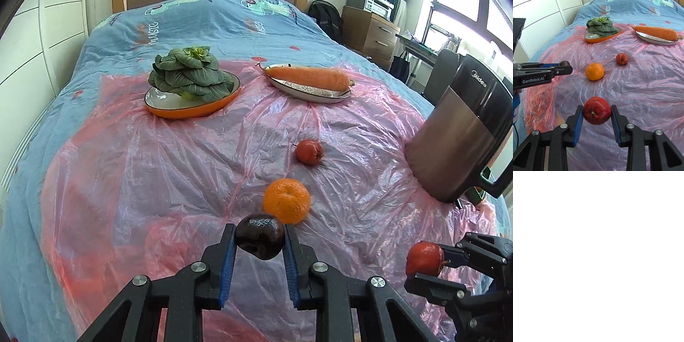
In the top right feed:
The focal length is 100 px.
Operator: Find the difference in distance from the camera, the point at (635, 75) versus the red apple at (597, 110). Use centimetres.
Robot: 10.4 cm
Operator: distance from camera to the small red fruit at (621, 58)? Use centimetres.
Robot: 23.2 cm
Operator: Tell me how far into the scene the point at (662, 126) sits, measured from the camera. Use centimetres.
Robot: 12.3 cm
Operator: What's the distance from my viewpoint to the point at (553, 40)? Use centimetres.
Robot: 59.3 cm
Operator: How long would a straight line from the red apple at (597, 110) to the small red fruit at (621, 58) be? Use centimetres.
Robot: 17.2 cm
